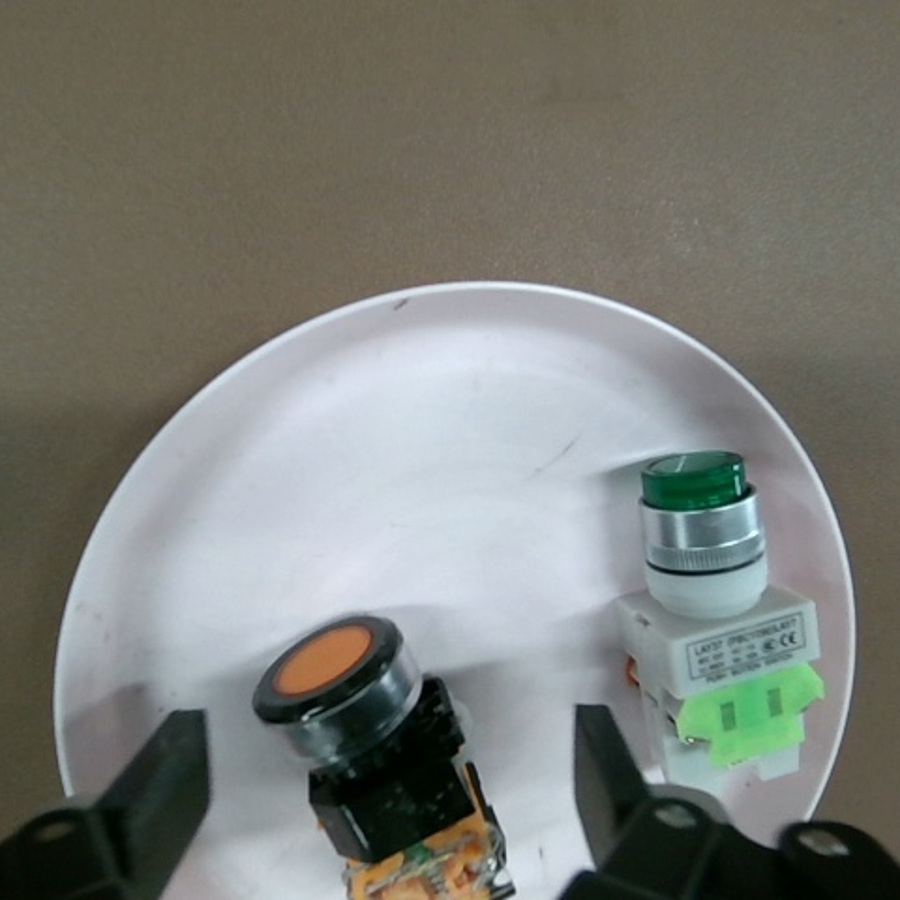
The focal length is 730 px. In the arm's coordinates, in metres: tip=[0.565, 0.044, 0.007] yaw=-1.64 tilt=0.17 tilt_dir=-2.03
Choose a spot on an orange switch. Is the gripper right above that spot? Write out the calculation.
Orange switch: pixel (368, 728)
Where the gripper would land: (393, 732)
Gap right in the picture ≈ -0.007 m
Gap up in the picture ≈ 0.010 m
Picture right, in the arm's axes = (cos(yaw), sin(yaw)) = (cos(-1.64), sin(-1.64)) = (-0.069, -0.998)
Picture up, in the arm's axes = (-sin(yaw), cos(yaw)) = (0.998, -0.069)
Move = gap right × picture right + gap up × picture up = -0.007 × (-0.069, -0.998) + 0.010 × (0.998, -0.069) = (0.010, 0.006) m
New position = tip + move = (0.565, 0.044) + (0.010, 0.006) = (0.575, 0.050) m
Distance to move = √(0.010² + 0.006²) = 0.012 m
Lined up (within 0.02 m)? 0.012 < 0.02, so yes
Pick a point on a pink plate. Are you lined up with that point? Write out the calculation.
Pink plate: pixel (398, 432)
Where the gripper would land: (393, 732)
Gap right in the picture ≈ 0.004 m
Gap up in the picture ≈ 0.067 m
Picture right, in the arm's axes = (cos(yaw), sin(yaw)) = (cos(-1.64), sin(-1.64)) = (-0.069, -0.998)
Picture up, in the arm's axes = (-sin(yaw), cos(yaw)) = (0.998, -0.069)
Move = gap right × picture right + gap up × picture up = 0.004 × (-0.069, -0.998) + 0.067 × (0.998, -0.069) = (0.067, -0.009) m
New position = tip + move = (0.565, 0.044) + (0.067, -0.009) = (0.632, 0.035) m
Distance to move = √(0.067² + (-0.009)²) = 0.068 m
Lined up (within 0.02 m)? 0.068 ≥ 0.02, so no
